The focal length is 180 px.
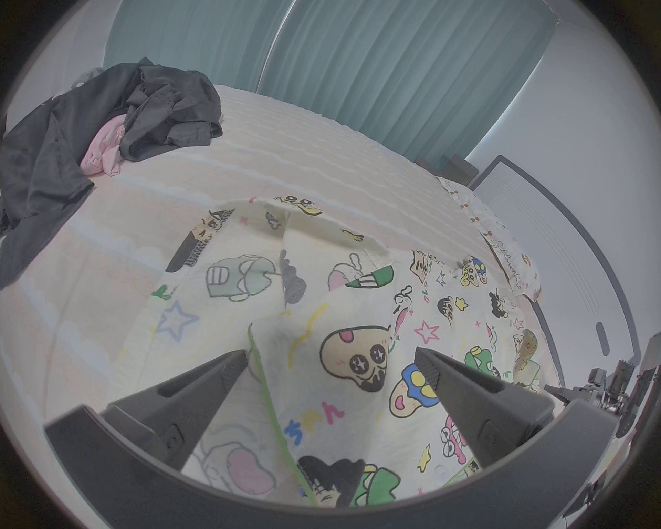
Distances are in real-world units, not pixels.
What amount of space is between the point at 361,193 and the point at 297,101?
3.789ft

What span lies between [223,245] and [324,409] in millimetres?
133

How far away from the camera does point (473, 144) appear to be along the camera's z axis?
1.050 m

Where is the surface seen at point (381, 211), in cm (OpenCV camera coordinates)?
(8.4, -8.5, 27.7)

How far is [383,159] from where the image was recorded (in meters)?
0.585

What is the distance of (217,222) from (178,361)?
0.371ft

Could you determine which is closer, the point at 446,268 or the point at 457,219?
the point at 446,268

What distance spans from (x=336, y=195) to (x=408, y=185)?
1.188 ft

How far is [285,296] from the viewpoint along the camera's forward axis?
0.404ft

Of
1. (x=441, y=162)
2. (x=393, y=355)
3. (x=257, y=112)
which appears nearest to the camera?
(x=393, y=355)

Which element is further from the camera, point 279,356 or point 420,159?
point 420,159

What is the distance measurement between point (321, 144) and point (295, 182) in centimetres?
24.4

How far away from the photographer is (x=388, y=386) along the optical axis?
0.363 feet

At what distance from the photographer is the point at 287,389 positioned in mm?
78

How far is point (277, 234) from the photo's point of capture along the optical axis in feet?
0.518

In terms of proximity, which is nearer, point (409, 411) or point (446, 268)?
point (409, 411)

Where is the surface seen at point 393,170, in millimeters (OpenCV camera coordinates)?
(213, -310, 530)

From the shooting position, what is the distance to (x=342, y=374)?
0.092 meters

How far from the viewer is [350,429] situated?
0.074 m

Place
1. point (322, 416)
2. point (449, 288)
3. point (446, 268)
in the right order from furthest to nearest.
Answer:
point (446, 268) → point (449, 288) → point (322, 416)

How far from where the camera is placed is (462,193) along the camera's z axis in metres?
0.740

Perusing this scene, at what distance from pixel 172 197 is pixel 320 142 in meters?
0.385

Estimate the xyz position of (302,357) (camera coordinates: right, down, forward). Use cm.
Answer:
(-1.5, 5.1, 9.1)
